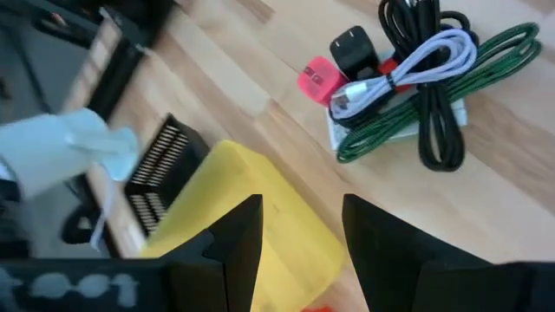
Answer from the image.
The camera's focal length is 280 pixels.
**To correct an aim that landed on the black block at (355, 50) when the white packet at (458, 110) was the target, which way in the image should it move, left or right? Format: JSON**
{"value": "right"}

**In standard pixel coordinates, does the white packet at (458, 110) have a smaller x-coordinate than the black block at (355, 50)? Format: JSON**
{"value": "no"}

**Looking from the bottom of the picture upward, is the white packet at (458, 110) seen earlier than the black block at (355, 50)? Format: JSON**
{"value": "yes"}

